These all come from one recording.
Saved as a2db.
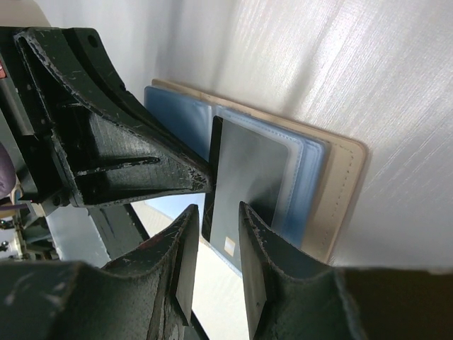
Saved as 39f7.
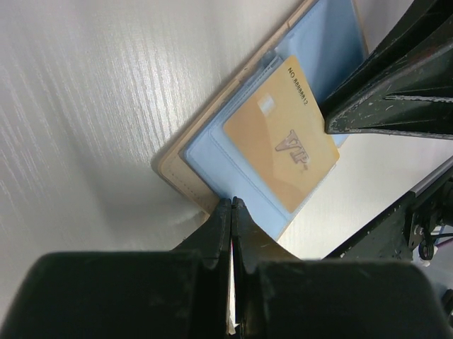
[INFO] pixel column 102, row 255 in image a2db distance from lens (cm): 42.5
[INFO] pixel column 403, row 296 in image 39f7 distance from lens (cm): 3.0
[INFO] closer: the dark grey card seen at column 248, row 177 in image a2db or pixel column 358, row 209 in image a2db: pixel column 358, row 209 in image a2db
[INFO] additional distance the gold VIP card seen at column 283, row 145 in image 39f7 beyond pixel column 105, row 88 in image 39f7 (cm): 5.3
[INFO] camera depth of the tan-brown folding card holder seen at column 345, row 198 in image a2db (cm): 11.6
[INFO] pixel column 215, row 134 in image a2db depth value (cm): 16.3
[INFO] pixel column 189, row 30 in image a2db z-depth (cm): 17.5
